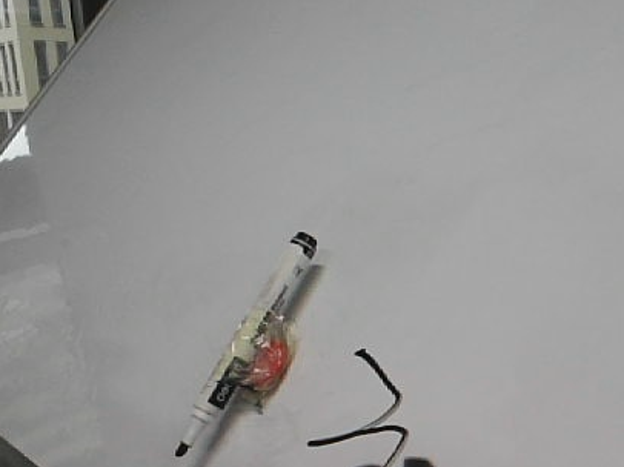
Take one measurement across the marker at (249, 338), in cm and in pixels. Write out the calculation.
Real size ≈ 14.3 cm
Edge pixels: (178, 455), (311, 237)
Apparent size = √((311 − 178)² + (455 − 237)²) = 255 px
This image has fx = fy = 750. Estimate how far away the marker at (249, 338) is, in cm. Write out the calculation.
Depth = focal length × real size / apparent size = 750 × 14.3 / 255 = 42.1 cm
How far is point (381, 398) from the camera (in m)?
0.367
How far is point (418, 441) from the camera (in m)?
0.343
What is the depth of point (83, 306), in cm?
57.9
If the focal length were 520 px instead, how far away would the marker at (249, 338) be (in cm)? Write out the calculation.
Depth = focal length × real size / apparent size = 520 × 14.3 / 255 = 29.2 cm
